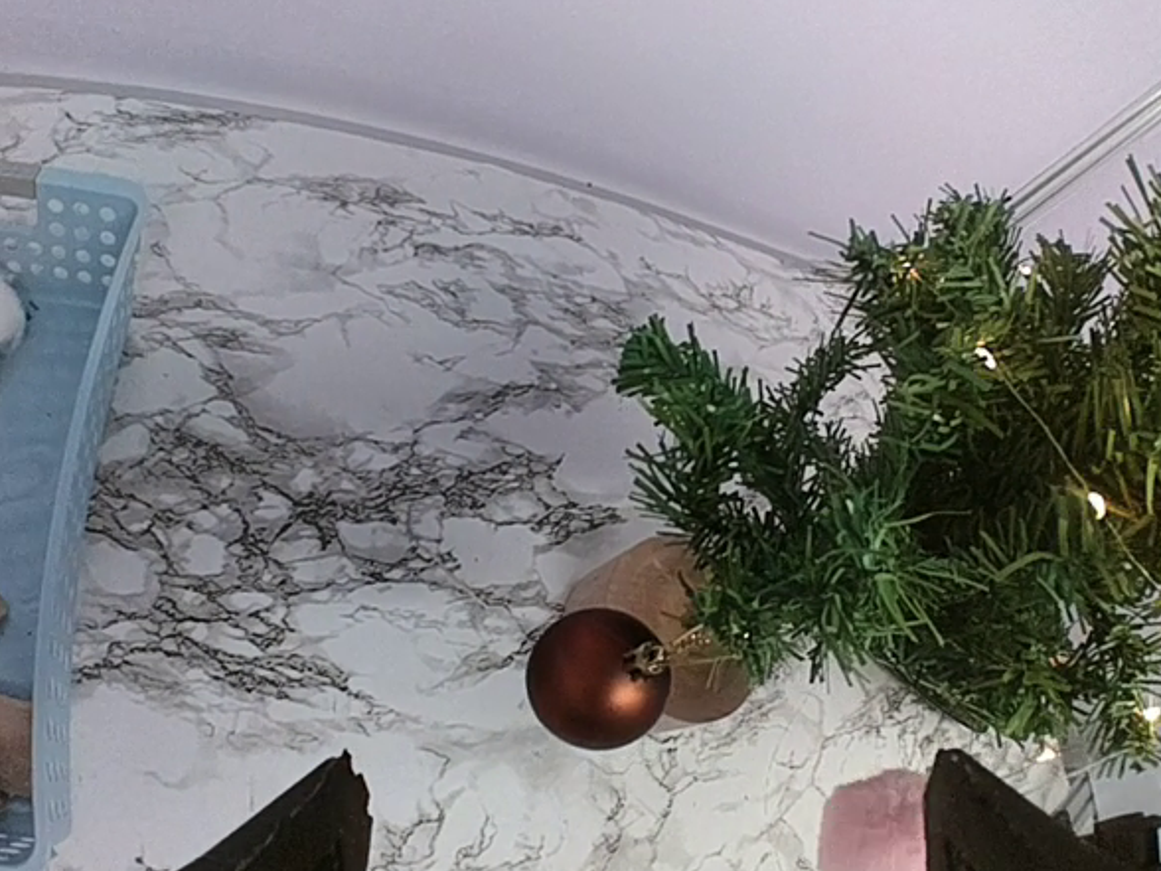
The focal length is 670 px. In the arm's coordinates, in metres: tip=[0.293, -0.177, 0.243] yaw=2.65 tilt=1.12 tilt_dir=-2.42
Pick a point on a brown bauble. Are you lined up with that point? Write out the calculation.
Brown bauble: pixel (589, 698)
Where the gripper would land if lowered straight down: (348, 805)
Offset right in the picture ≈ 0.040 m
Offset up in the picture ≈ 0.037 m
Picture right, in the arm's axes = (cos(yaw), sin(yaw)) = (cos(2.65), sin(2.65)) = (-0.882, 0.472)
Picture up, in the arm's axes = (-sin(yaw), cos(yaw)) = (-0.472, -0.882)
Move = offset right × picture right + offset up × picture up = 0.040 × (-0.882, 0.472) + 0.037 × (-0.472, -0.882) = (-0.053, -0.014) m
Goal = tip + move = (0.293, -0.177) + (-0.053, -0.014) = (0.240, -0.191) m
Distance to move = √((-0.053)² + (-0.014)²) = 0.055 m
Lined up (within 0.02 m)? 0.055 ≥ 0.02, so no
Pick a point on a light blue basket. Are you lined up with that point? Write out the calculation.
Light blue basket: pixel (93, 303)
Where the gripper would land if lowered straight down: (348, 805)
Offset right in the picture ≈ -0.199 m
Offset up in the picture ≈ 0.213 m
Picture right, in the arm's axes = (cos(yaw), sin(yaw)) = (cos(2.65), sin(2.65)) = (-0.882, 0.472)
Picture up, in the arm's axes = (-sin(yaw), cos(yaw)) = (-0.472, -0.882)
Move = offset right × picture right + offset up × picture up = -0.199 × (-0.882, 0.472) + 0.213 × (-0.472, -0.882) = (0.075, -0.282) m
Goal = tip + move = (0.293, -0.177) + (0.075, -0.282) = (0.368, -0.459) m
Distance to move = √(0.075² + (-0.282)²) = 0.292 m
Lined up (within 0.02 m)? 0.292 ≥ 0.02, so no
